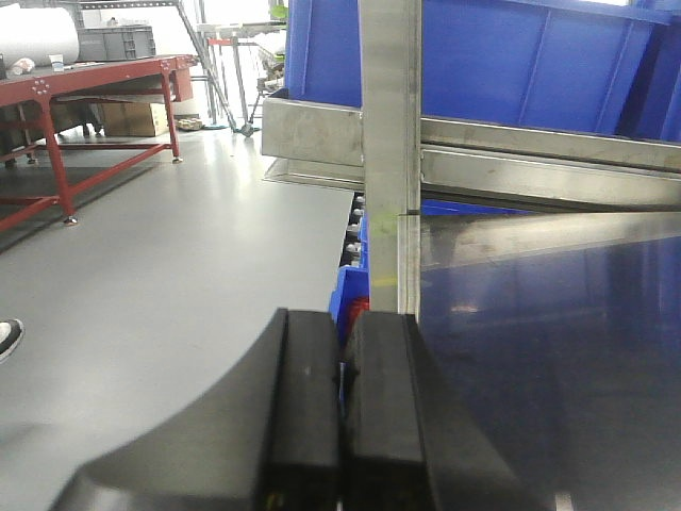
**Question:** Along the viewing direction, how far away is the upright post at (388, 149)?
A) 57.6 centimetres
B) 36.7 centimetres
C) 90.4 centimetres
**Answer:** A

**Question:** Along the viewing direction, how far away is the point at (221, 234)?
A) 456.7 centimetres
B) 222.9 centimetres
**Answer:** B

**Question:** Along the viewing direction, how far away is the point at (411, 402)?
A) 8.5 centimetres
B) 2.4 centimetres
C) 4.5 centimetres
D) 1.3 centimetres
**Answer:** A

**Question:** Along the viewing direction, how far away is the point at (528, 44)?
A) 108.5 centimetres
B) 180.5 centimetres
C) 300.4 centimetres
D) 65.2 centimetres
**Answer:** D

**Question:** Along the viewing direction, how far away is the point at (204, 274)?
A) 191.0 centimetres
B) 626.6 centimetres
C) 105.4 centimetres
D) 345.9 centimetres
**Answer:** A

